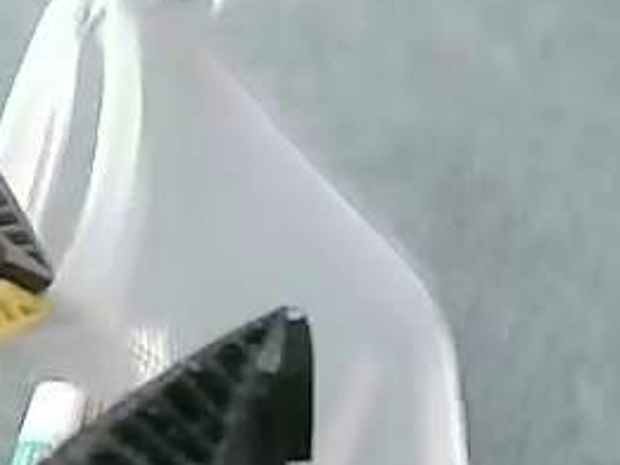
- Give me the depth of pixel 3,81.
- 48.6 cm
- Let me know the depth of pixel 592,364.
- 41.5 cm
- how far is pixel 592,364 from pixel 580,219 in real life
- 7.0 cm
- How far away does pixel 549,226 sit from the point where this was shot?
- 45.3 cm
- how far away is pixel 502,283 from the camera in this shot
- 43.5 cm
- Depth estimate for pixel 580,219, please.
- 45.6 cm
